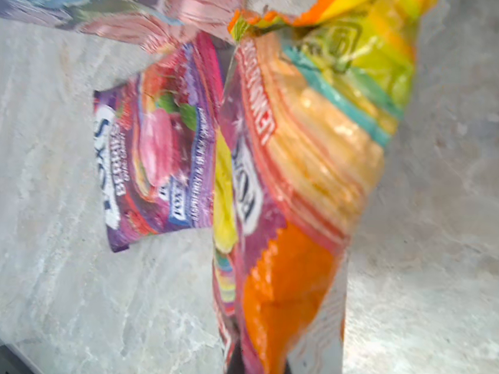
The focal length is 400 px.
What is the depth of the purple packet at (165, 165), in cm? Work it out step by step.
True span ≈ 11.6 cm
Opposite edges: (151, 65), (175, 229)
Apparent span = √((175 - 151)² + (229 - 65)²) = 166 px
Depth = focal length · true span / apparent span = 400 · 11.6 / 166 = 28.0 cm
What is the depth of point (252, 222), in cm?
7.5
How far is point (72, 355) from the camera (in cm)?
39.0
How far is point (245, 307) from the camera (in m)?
0.072
